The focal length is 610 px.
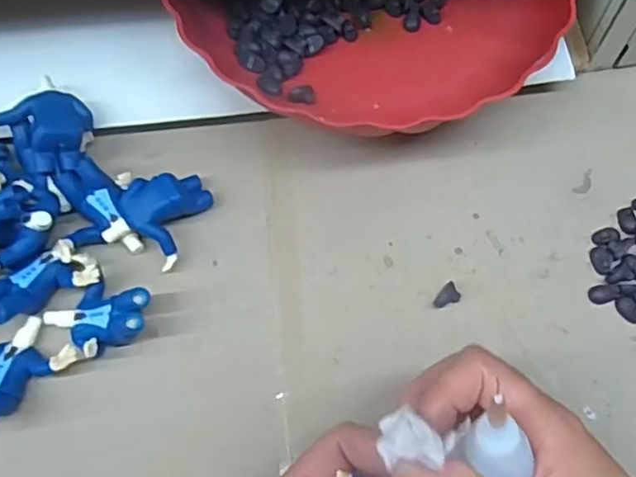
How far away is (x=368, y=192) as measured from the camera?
368mm

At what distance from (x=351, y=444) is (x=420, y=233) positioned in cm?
13.0

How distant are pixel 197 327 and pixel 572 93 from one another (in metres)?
0.277

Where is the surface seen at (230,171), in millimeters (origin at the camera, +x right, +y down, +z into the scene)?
(-51, -41, 374)

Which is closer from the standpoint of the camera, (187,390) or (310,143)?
(187,390)

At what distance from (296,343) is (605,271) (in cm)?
18.0

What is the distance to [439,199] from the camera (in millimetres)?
362

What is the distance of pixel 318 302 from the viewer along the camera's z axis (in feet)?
1.131

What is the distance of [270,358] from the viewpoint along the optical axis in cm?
33.7

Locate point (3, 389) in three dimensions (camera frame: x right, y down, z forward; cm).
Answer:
(-14.9, 7.1, 32.2)

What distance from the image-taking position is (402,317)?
339mm

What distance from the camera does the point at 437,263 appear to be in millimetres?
348

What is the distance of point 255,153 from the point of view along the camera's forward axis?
382 mm

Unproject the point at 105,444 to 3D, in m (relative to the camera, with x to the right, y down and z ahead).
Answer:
(-0.102, 0.100, 0.326)

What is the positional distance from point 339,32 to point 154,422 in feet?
0.811

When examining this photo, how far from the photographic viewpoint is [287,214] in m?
0.363

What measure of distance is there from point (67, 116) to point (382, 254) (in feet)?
0.631

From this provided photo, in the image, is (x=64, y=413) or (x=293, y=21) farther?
(x=293, y=21)

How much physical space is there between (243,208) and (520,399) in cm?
19.5

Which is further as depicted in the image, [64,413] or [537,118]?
[537,118]

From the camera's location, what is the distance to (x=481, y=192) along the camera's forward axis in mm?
363
